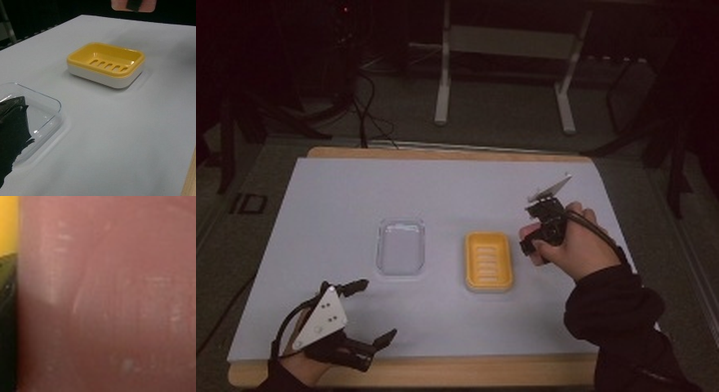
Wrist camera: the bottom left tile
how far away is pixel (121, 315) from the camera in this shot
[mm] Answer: 77
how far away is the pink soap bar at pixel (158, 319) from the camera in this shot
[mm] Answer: 77
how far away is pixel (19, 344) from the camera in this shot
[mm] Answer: 84
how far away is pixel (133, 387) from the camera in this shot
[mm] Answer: 79
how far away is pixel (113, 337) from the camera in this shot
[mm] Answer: 78
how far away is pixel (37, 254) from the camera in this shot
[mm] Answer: 77
